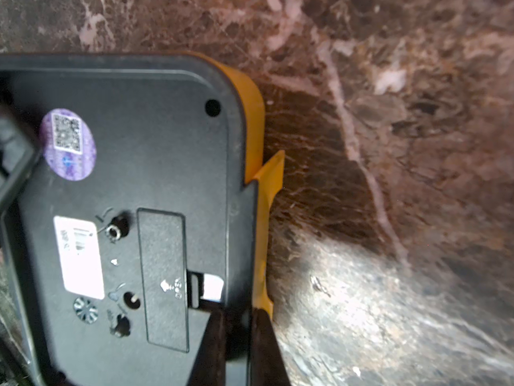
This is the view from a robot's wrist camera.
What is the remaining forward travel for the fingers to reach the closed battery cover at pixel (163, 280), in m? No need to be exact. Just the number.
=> 0.01
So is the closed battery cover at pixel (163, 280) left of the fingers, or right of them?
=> left
